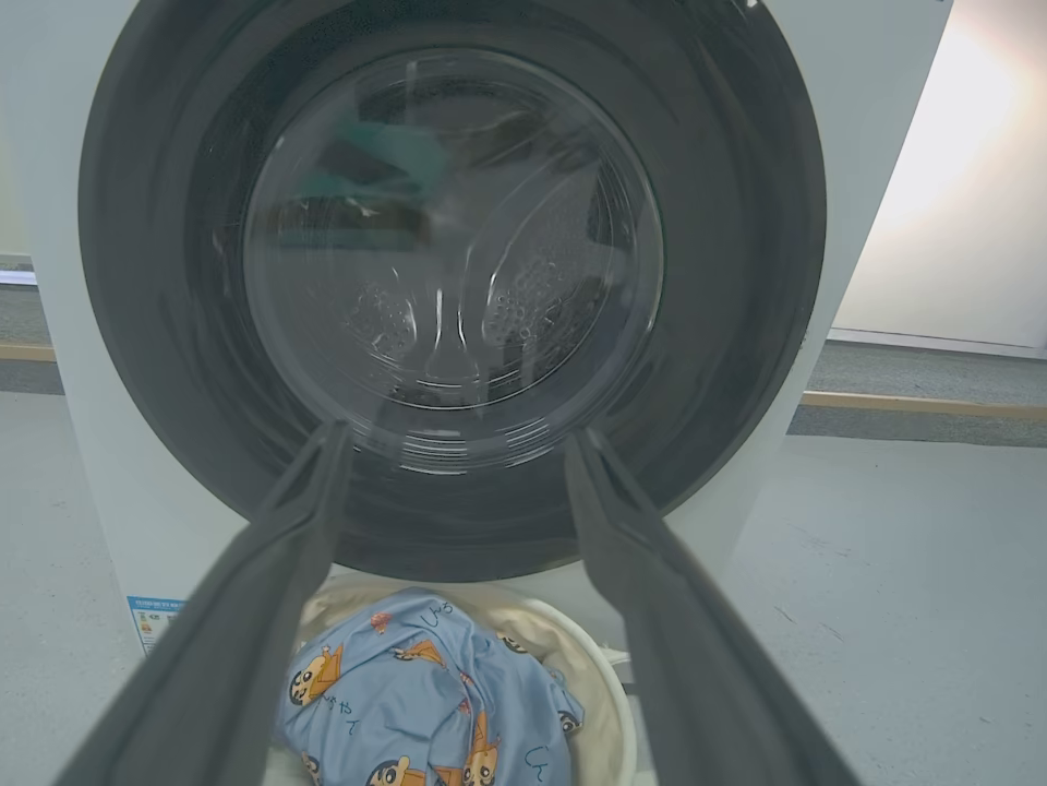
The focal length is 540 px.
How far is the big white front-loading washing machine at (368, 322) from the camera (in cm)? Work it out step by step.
True span: about 54.9 cm
Opposite edges: (48, 322), (830, 322)
Span in the image = 830 - 48 = 782 px
Distance from the camera = focal length * true span / span in the image = 540 * 54.9 / 782 = 37.9 cm
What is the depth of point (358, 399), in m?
0.414
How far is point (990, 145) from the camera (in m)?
1.027
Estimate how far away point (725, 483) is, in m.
0.446
